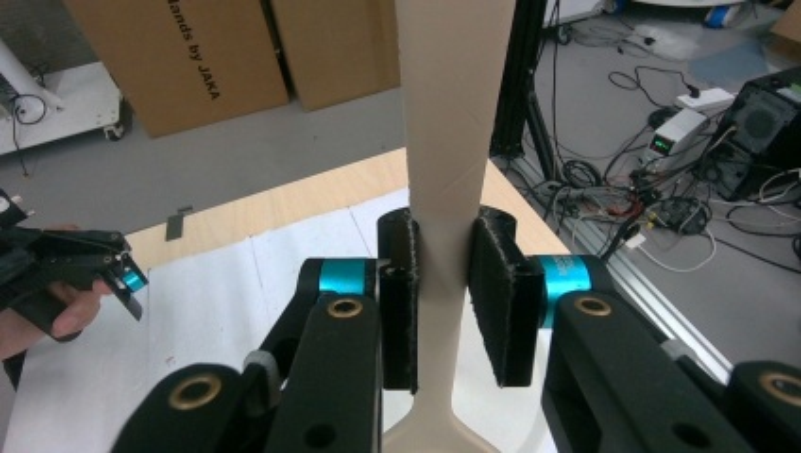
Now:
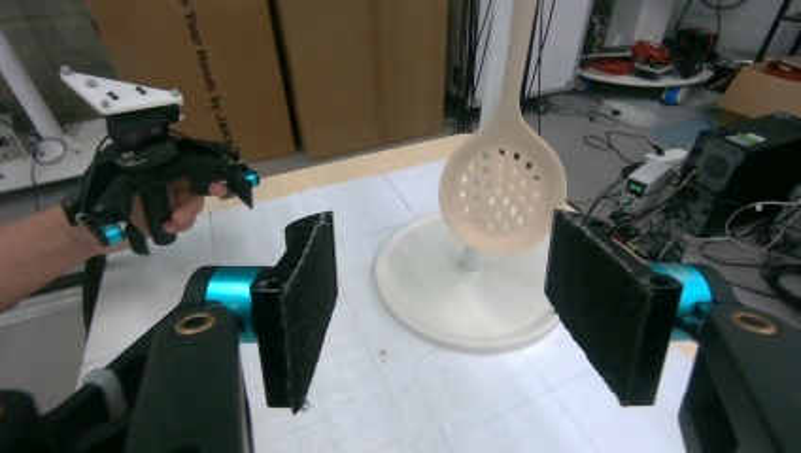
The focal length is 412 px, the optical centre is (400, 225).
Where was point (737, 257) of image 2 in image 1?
[768, 226]
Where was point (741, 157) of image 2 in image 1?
[791, 116]
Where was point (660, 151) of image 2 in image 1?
[695, 93]
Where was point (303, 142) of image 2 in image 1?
[296, 91]
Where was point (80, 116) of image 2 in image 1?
[58, 64]
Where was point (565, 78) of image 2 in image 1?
[592, 2]
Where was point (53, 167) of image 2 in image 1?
[36, 128]
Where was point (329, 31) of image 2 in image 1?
out of view
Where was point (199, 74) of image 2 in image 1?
[172, 21]
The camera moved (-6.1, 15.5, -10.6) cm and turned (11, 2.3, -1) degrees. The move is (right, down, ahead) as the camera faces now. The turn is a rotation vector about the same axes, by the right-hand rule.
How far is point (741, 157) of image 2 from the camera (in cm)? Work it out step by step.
In image 1: (791, 116)
Lens distortion: small
Without the rotation = (791, 116) rotated by (-11, -2.3, 1) degrees = (751, 206)
Shift in y = 206 - 157 = 49 px
Pixels from centre = 206 - 225 = -19 px
Depth = (focal length × move down - pixels from centre × move ahead) / shift = (412 × 15.5 - (-19) × (-10.6)) / 49 = (6386 - 201.4) / 49 = 6184.6 / 49 = 126.2 cm
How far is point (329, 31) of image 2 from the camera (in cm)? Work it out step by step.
In image 1: out of view, so can't triangulate
Depth ≈ 173.6 cm
